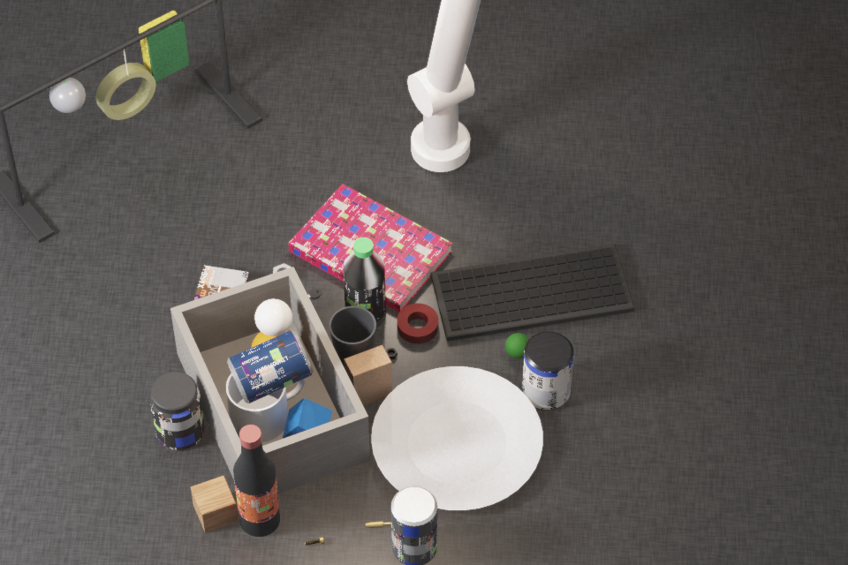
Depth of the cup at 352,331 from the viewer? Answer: Around 3.53 metres
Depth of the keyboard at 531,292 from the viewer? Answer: Around 3.62 metres
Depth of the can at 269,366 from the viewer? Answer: Around 3.37 metres
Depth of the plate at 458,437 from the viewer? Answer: Around 3.48 metres
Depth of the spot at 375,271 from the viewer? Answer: Around 3.50 metres
